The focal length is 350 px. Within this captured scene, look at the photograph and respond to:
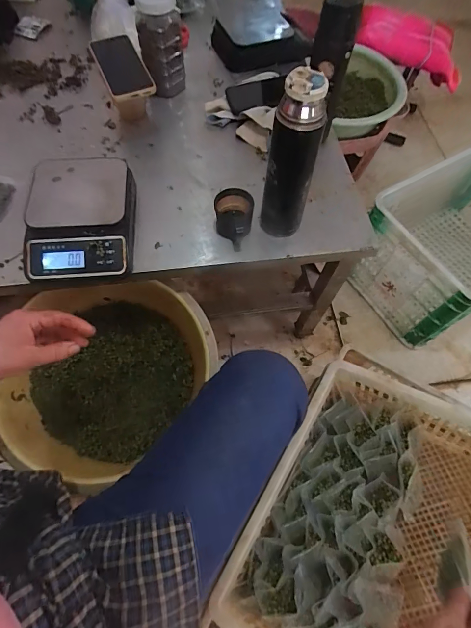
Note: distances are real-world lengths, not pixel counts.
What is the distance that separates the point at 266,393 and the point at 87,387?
41.6cm

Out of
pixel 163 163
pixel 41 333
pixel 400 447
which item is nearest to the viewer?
pixel 41 333

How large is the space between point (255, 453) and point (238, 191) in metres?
0.400

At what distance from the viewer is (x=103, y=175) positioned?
57.6 centimetres

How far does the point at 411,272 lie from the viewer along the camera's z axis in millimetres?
881

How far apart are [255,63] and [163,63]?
267 millimetres

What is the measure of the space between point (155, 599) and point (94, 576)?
0.067 meters

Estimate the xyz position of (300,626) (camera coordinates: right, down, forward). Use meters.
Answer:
(0.092, 0.444, 0.500)

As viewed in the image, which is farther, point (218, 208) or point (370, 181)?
point (370, 181)

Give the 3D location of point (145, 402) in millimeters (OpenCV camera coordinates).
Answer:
(-174, 171, 683)

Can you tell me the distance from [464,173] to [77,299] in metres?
1.141

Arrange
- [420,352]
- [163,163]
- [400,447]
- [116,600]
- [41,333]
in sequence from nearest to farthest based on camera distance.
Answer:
[116,600] → [41,333] → [400,447] → [163,163] → [420,352]

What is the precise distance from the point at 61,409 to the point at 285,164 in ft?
1.899

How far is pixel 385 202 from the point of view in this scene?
902 millimetres

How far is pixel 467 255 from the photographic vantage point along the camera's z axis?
1.224m

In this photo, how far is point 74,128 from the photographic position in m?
0.716

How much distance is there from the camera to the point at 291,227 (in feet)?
1.892

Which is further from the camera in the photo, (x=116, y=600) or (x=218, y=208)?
(x=218, y=208)

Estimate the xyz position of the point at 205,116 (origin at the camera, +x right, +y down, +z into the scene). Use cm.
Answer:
(-6.1, -40.5, 72.3)

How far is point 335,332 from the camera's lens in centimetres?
104.4

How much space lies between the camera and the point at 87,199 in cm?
54.6

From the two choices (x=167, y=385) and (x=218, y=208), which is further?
(x=167, y=385)

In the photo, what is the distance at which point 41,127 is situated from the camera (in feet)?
2.387
